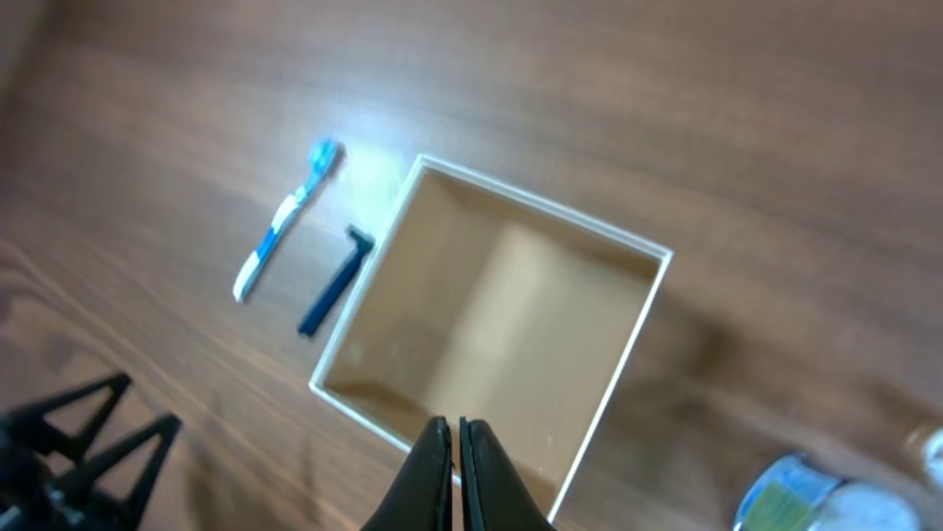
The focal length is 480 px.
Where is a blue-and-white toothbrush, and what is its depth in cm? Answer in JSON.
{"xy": [326, 152], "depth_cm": 48.9}
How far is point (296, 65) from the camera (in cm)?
52.7
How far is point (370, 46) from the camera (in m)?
0.505
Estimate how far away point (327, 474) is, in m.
0.430
